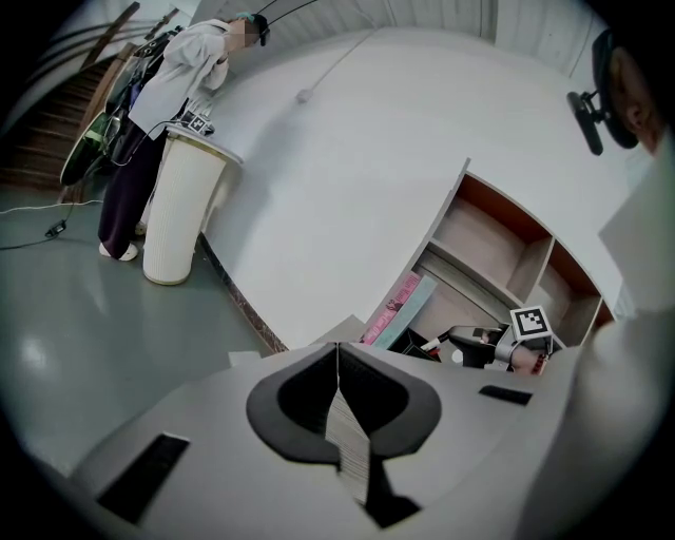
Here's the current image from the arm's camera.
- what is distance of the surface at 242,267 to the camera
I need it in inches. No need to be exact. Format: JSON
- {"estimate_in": 33}
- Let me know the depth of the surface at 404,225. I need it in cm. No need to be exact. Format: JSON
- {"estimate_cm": 49}
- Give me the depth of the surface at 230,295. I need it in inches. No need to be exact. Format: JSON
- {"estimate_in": 34}
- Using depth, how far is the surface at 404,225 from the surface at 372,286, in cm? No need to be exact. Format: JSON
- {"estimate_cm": 23}
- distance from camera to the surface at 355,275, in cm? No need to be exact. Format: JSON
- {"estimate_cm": 56}
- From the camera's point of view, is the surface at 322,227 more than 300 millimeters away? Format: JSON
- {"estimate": true}
